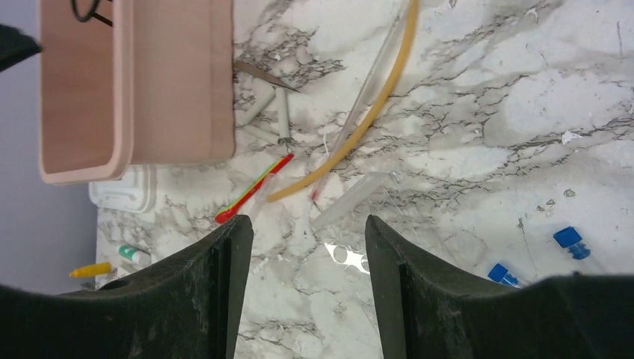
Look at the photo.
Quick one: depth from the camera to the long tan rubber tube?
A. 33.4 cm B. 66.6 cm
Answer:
A.
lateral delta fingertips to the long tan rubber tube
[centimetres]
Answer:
0.7 cm to the left.
